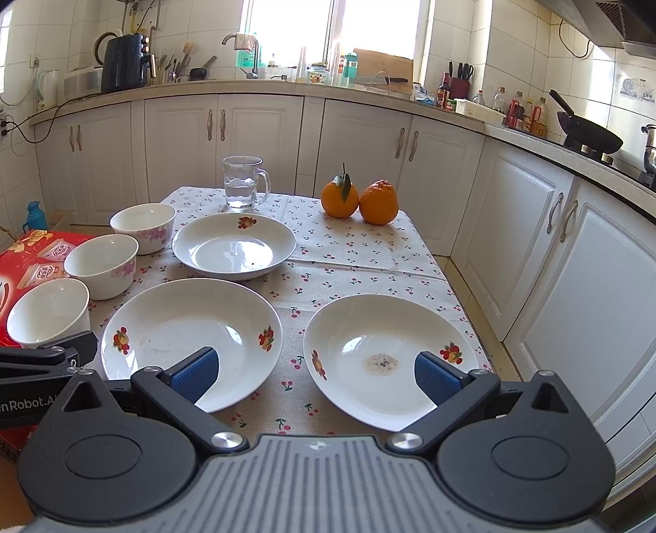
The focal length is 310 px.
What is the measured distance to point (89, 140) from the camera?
1.121m

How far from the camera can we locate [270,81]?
3.362 ft

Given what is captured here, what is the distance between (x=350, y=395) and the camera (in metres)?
0.268

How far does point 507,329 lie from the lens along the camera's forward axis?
97.3cm

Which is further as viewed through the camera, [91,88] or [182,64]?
[182,64]

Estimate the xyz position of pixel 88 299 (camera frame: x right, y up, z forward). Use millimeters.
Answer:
(-234, -18, 246)

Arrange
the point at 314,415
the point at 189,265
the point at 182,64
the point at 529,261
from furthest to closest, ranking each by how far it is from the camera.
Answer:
the point at 182,64 > the point at 529,261 > the point at 189,265 > the point at 314,415

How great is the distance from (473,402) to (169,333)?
30.2cm

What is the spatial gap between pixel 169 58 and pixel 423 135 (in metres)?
1.475

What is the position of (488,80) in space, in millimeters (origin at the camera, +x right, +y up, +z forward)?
(895, 1058, 1165)

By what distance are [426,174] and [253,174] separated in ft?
3.242

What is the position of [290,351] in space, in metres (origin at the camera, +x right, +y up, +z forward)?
(-0.028, -0.072, 0.309)

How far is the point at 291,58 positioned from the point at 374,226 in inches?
56.09

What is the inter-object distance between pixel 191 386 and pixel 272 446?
0.059 meters

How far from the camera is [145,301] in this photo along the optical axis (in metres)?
0.300

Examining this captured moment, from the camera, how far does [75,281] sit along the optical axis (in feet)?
0.871

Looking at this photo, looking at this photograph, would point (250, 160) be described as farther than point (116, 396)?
Yes

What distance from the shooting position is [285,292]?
0.392 metres

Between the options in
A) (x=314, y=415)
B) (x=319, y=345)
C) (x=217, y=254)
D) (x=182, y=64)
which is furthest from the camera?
(x=182, y=64)

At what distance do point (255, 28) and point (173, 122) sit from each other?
0.833 metres

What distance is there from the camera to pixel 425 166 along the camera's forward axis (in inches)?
49.48

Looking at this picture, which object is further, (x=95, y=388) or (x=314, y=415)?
(x=314, y=415)

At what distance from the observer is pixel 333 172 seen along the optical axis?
4.237 feet
